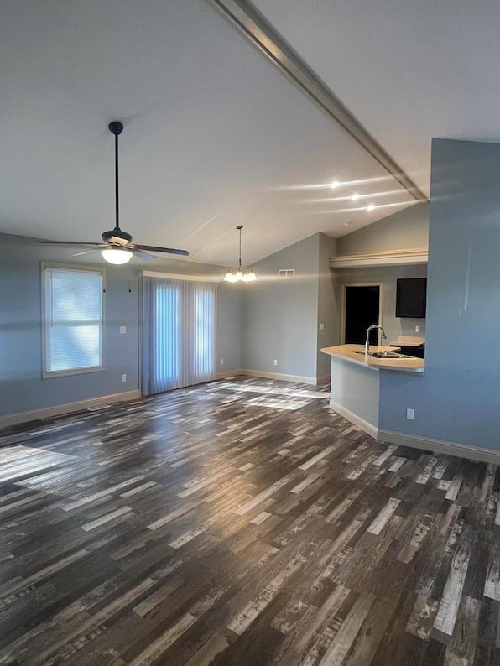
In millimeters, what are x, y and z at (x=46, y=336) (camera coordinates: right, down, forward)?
(-2861, 52, 5368)

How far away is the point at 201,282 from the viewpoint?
7974 millimetres

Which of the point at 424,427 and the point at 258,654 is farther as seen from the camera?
the point at 424,427

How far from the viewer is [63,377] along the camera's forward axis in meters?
5.63

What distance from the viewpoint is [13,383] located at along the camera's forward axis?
502cm

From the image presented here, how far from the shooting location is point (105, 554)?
2.40 metres

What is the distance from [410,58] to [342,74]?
548 millimetres

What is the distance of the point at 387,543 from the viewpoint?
255cm

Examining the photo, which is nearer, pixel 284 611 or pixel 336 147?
pixel 284 611

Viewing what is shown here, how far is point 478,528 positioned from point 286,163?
162 inches

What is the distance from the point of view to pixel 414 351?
723 centimetres

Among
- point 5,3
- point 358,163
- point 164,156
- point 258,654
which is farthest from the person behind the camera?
point 358,163

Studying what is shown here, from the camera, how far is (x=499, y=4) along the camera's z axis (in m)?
2.16

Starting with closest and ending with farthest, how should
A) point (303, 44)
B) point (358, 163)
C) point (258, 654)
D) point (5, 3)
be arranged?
1. point (258, 654)
2. point (5, 3)
3. point (303, 44)
4. point (358, 163)

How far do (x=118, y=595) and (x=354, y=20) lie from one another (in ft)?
12.1

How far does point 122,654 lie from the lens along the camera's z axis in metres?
1.70

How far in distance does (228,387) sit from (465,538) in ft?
17.6

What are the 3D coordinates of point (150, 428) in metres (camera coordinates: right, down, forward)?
(-1.29, 1.23, 4.98)

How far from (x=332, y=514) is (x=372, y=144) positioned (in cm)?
395

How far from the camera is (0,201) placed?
13.5ft

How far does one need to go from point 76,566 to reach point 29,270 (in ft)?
13.6

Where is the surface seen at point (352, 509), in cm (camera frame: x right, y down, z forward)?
(78, 135, 296)

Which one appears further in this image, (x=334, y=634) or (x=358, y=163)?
(x=358, y=163)
